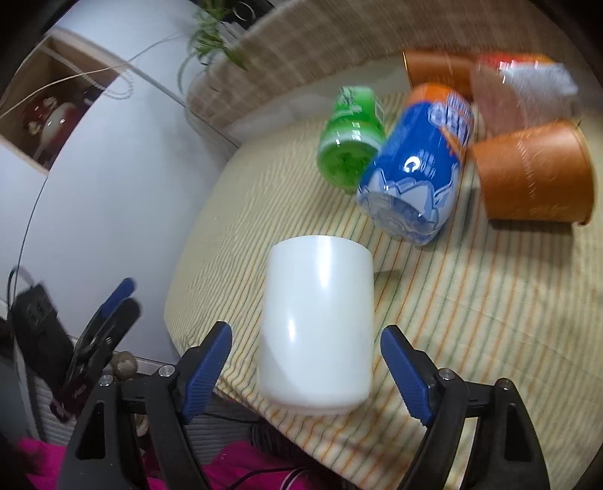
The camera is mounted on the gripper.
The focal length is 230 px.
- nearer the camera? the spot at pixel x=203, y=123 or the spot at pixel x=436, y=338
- the spot at pixel x=436, y=338
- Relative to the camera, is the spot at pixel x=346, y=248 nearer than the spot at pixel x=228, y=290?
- yes
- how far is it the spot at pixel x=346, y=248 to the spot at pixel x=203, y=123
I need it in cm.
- approximately 55.0 cm
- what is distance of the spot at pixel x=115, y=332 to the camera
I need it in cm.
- approximately 12.0 cm
